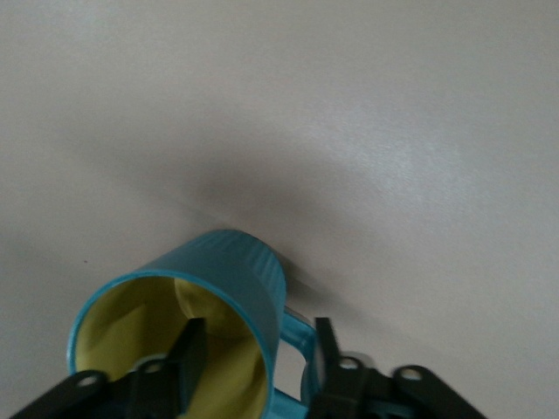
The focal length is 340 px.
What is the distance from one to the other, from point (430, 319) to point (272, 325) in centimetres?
11.5

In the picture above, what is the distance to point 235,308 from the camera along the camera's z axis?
127 mm

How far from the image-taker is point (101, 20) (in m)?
0.203

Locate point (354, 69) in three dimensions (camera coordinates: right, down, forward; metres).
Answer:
(0.042, -0.081, 0.193)

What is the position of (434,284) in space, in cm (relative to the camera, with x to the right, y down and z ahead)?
(9.3, 4.5, 20.4)

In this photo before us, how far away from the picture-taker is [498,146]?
0.191 meters

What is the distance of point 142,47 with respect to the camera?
20.3cm

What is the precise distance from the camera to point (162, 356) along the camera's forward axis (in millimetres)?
128

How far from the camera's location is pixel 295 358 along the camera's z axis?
0.219 m

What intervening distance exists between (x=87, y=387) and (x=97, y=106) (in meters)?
0.170

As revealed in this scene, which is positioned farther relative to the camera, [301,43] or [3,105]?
[3,105]

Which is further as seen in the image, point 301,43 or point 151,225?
point 151,225

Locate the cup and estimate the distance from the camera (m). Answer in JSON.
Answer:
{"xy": [229, 288], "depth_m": 0.132}

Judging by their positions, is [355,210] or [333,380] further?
[355,210]

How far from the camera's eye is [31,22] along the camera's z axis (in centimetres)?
20.7

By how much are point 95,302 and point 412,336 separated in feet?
0.585

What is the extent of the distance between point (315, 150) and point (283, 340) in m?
0.118

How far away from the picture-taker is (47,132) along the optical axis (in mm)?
215
